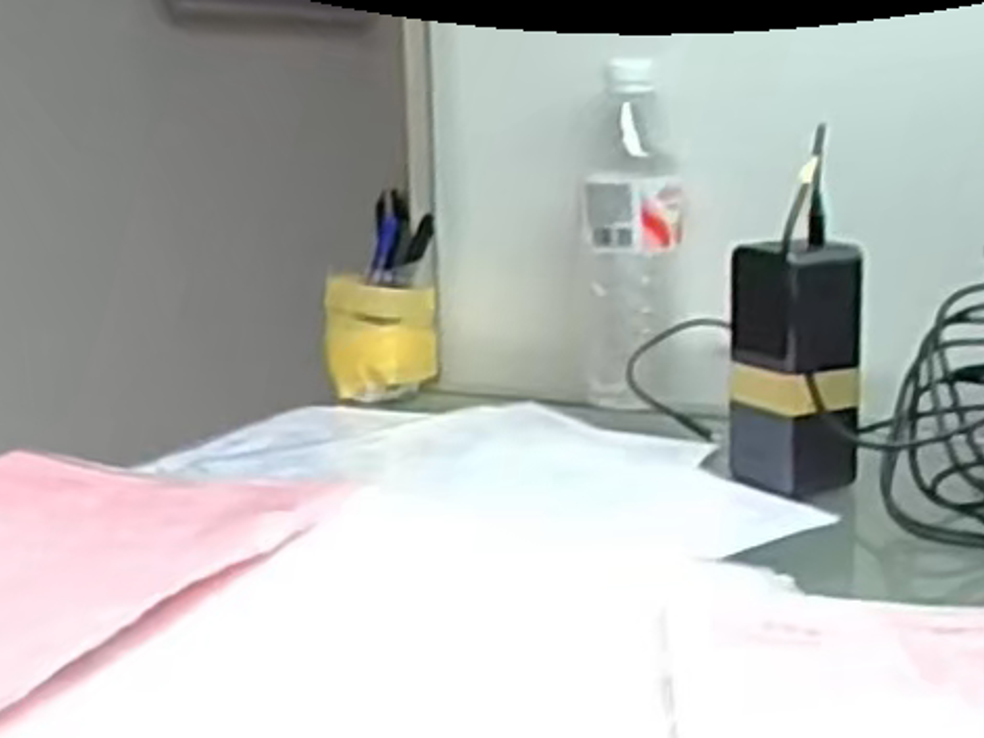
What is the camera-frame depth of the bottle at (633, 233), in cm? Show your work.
Edge pixels: (633, 57), (633, 408)
Physical size across the view ≈ 23.7 cm
Apparent size = 408 - 57 = 351 px
Focal length ≈ 1360 px
Distance = focal length × physical size / apparent size = 1360 × 23.7 / 351 = 91.8 cm
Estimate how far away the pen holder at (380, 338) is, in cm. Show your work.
Edge pixels: (360, 274), (360, 402)
Physical size across the view ≈ 9.2 cm
Apparent size = 402 - 274 = 128 px
Distance = focal length × physical size / apparent size = 1360 × 9.2 / 128 = 97.7 cm
